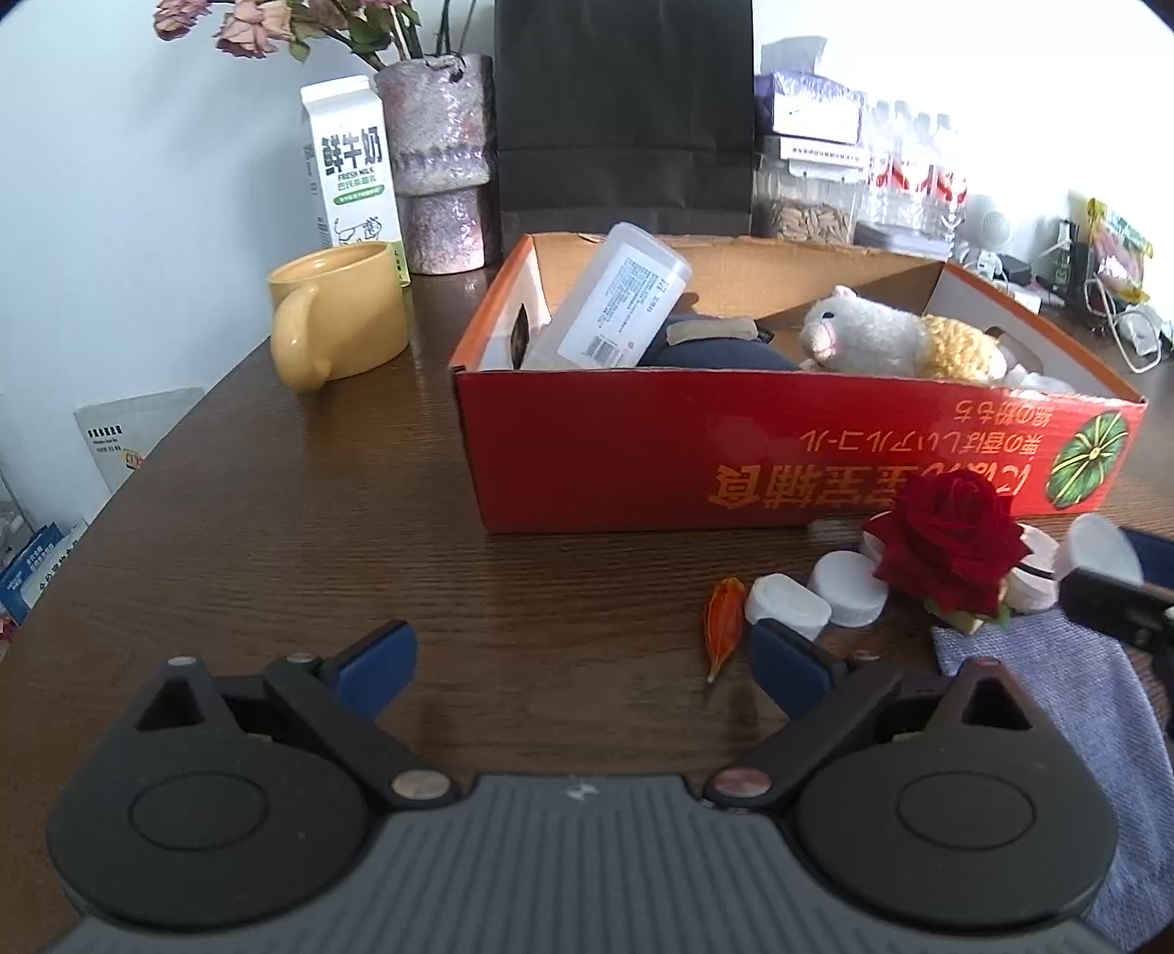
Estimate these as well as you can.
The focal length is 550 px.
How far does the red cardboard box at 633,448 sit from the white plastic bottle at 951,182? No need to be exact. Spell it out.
Sixty-five centimetres.
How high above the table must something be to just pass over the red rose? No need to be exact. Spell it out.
Five centimetres.
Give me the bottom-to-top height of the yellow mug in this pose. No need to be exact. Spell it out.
Eight centimetres.
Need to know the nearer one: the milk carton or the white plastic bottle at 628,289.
The white plastic bottle.
